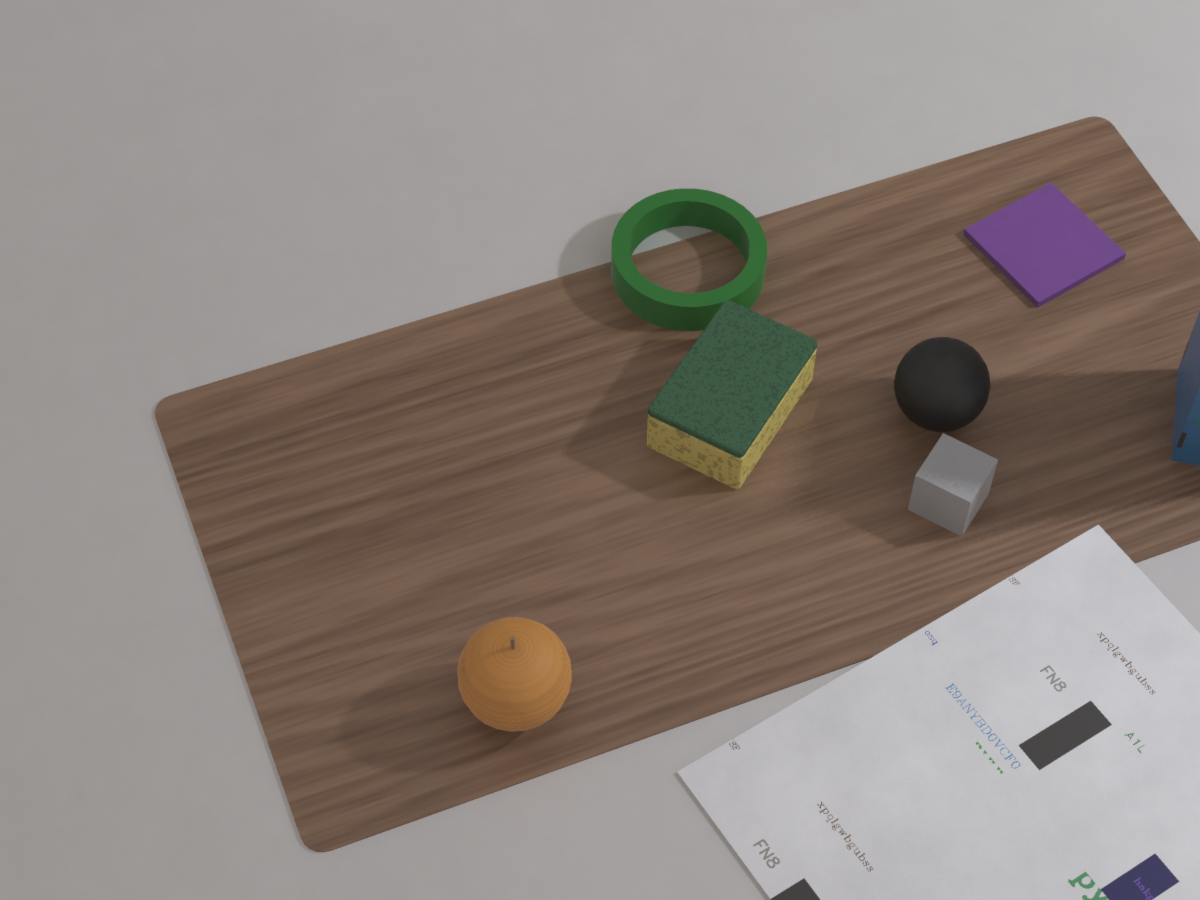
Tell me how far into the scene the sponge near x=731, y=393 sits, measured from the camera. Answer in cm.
125 cm
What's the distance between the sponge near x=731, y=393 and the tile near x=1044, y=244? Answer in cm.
25 cm
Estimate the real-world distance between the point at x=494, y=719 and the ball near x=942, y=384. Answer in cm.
33 cm
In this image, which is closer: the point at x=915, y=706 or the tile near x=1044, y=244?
the point at x=915, y=706
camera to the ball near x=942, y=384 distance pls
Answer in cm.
124 cm
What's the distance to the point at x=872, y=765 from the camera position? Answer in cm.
115 cm
